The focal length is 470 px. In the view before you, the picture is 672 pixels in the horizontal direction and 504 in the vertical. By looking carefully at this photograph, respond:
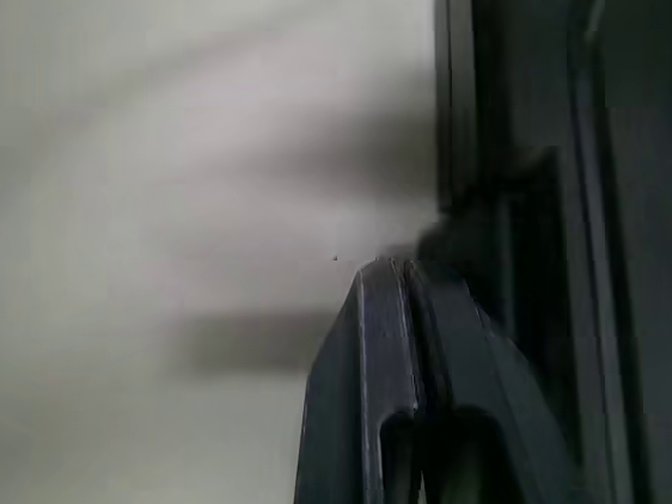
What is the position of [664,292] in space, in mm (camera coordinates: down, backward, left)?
(7, -77, -54)

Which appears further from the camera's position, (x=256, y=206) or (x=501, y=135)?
(x=256, y=206)

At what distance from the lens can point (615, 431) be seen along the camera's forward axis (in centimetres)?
7.2

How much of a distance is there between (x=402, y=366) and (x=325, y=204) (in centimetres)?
6.4

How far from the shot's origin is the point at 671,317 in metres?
0.08

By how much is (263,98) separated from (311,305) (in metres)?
0.06

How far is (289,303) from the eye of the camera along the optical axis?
11.5 centimetres

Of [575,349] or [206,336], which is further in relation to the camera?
[206,336]

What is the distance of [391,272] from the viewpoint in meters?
0.08

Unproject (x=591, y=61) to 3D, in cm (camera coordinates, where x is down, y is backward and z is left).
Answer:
(-3.6, -8.8, -4.8)

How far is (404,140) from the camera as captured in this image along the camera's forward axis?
0.13 metres

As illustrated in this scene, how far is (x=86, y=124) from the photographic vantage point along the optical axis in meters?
0.12

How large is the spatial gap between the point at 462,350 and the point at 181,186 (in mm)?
84

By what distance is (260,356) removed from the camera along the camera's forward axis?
0.364ft

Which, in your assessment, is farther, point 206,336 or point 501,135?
point 206,336

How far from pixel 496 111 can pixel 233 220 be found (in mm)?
66

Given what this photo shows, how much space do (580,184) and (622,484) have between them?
0.05 meters

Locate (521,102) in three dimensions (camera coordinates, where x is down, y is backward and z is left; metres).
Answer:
(-0.028, -0.086, -0.034)

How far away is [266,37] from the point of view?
5.17 inches

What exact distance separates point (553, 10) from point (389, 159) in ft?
0.17

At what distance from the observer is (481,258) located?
0.282 feet
